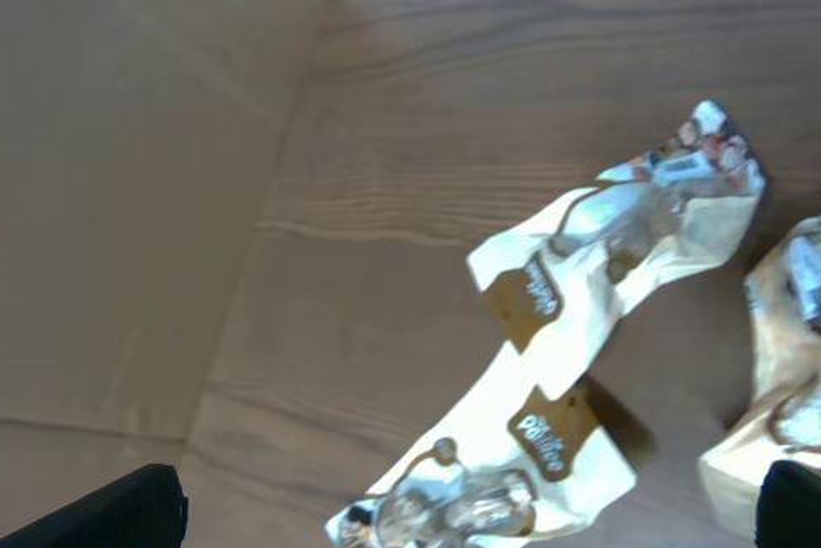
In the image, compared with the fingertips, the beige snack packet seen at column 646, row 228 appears higher.
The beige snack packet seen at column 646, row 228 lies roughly 34.3 centimeters from the fingertips.
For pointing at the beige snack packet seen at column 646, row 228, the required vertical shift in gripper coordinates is down.
